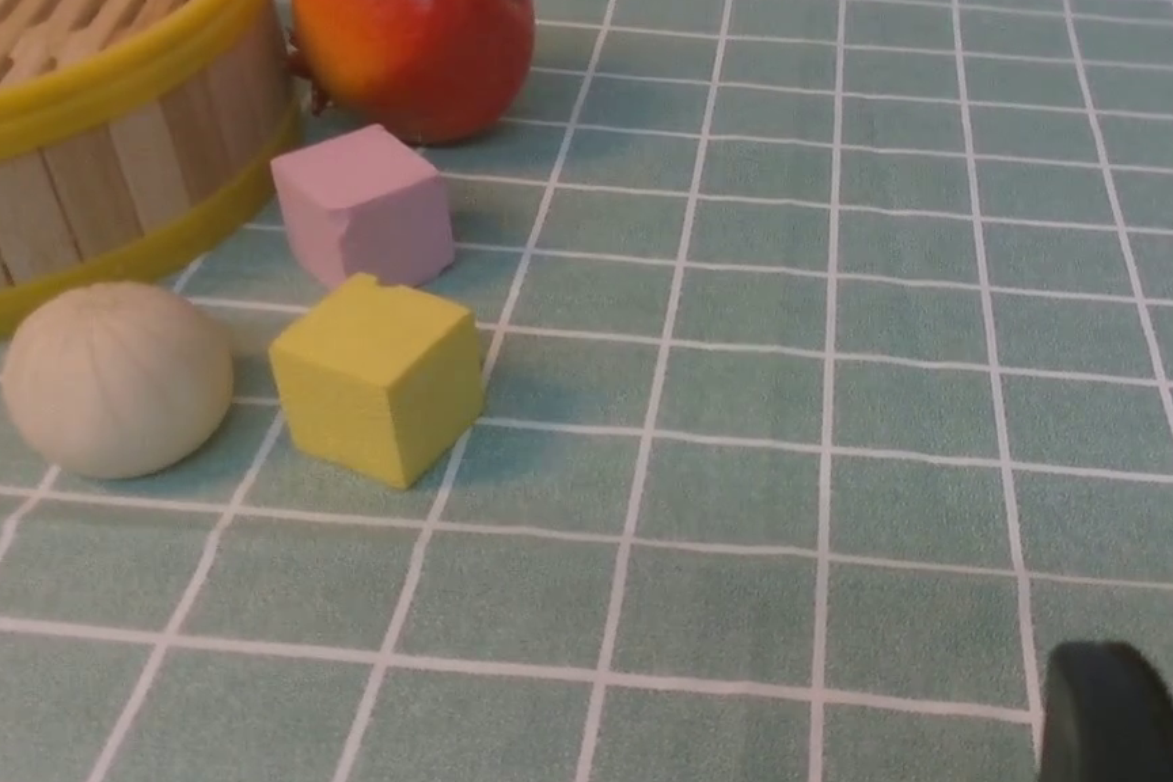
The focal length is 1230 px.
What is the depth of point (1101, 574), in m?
0.30
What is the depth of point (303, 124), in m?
0.42
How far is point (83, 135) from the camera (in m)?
0.33
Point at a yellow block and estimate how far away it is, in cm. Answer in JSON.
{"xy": [374, 357], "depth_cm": 29.2}
